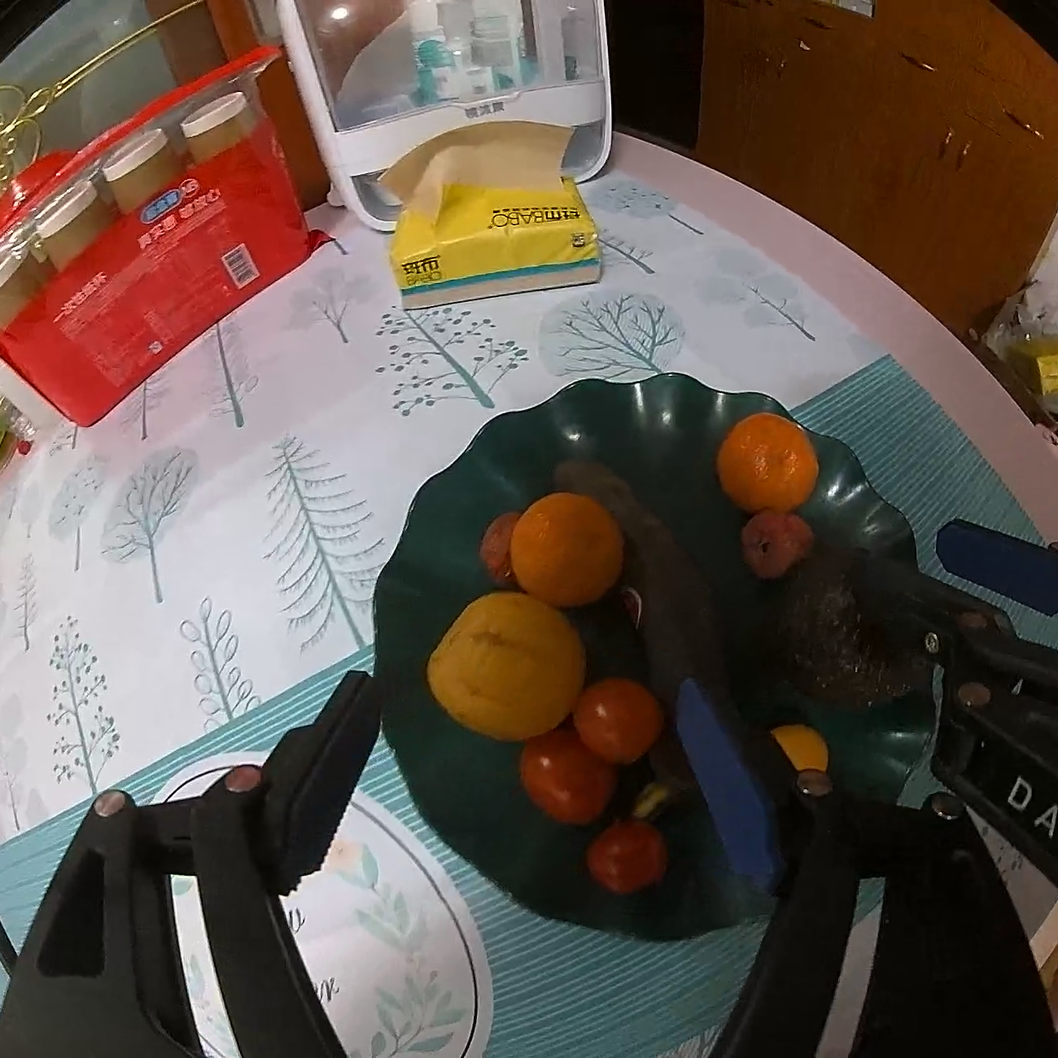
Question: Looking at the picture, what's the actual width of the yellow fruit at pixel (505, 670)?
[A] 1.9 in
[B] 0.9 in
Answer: [A] 1.9 in

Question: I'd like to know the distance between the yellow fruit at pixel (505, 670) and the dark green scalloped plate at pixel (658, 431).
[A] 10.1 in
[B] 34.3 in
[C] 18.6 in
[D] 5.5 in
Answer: [D] 5.5 in

